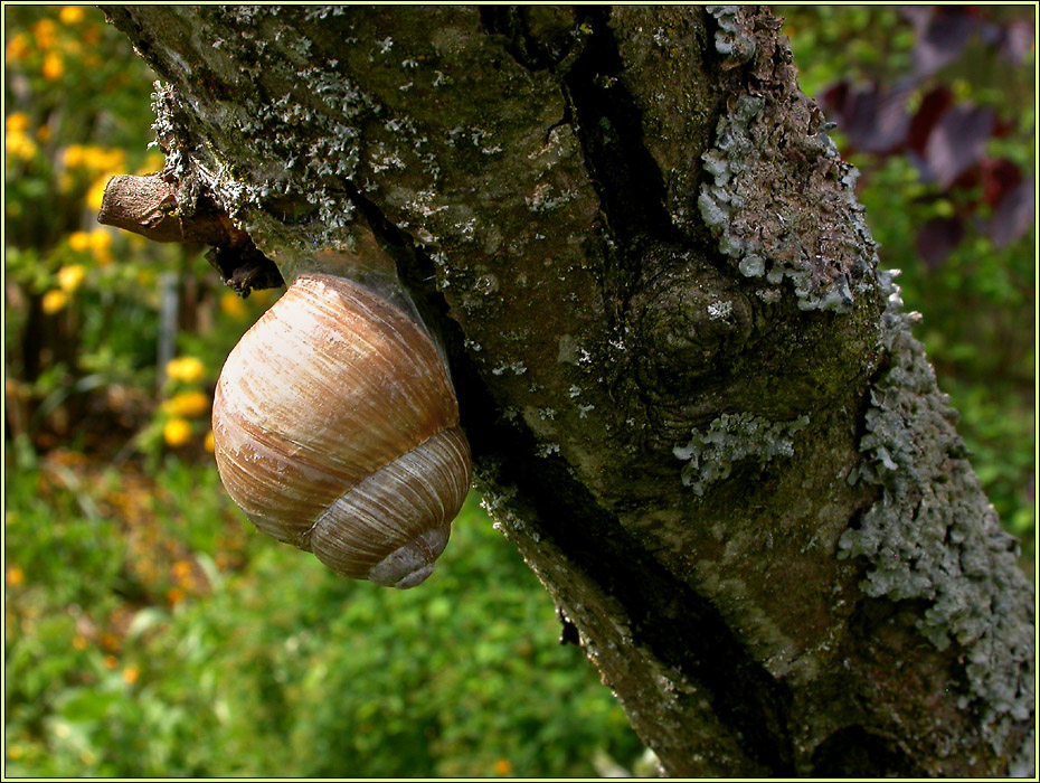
Operator: Judging by depth only, is the leafy lichen at 939,532 nearer to the viewer than the snail shell at 342,433? (yes/no)
Robot: no
Operator: Could you tell me how far apart the leafy lichen at 939,532 and the snail shell at 342,433 really are? Roughly is fine. Tell me briefly.
Robot: Around 88 millimetres.
Operator: what is distance of the spot at pixel 857,405 to the camera
Roughly is fine. Tell me briefly.
Robot: Depth: 180 millimetres.
Operator: how far the spot at pixel 857,405 from the spot at pixel 565,283
Roughly is fine. Tell me briefly.
Robot: About 46 millimetres, straight-line.
Operator: Tell me if the spot at pixel 800,385 is beyond 210 millimetres from the camera. (yes/no)
Robot: no
Operator: Is the separation between the spot at pixel 310,206 and the camera under 70 millimetres? (yes/no)
Robot: no
Operator: what depth is the spot at pixel 565,283 at
Roughly is fine. Tell me briefly.
Robot: 163 millimetres.
